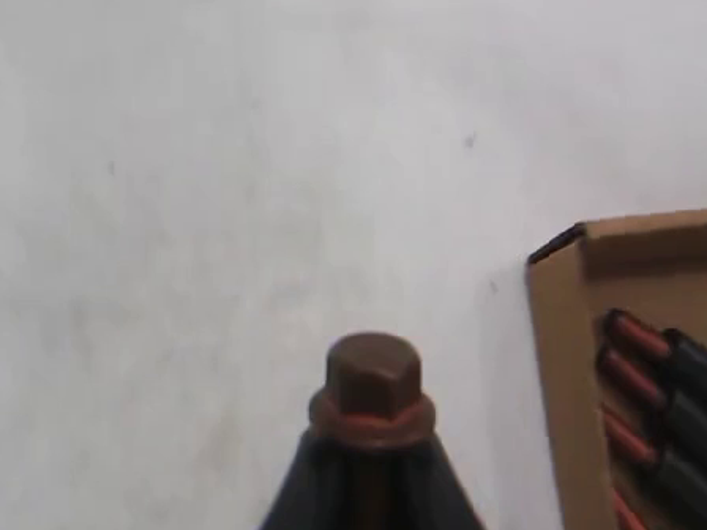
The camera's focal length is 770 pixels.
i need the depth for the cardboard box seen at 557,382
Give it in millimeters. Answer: I'd estimate 286 millimeters.
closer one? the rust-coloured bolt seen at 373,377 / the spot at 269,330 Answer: It's the rust-coloured bolt seen at 373,377.
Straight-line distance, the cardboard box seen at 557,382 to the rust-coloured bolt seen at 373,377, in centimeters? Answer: approx 19.8 centimeters
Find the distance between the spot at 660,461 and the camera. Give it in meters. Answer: It's 0.296 meters away.
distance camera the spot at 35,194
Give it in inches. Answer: I'd estimate 9.6 inches.
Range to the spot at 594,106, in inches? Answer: The depth is 12.5 inches.
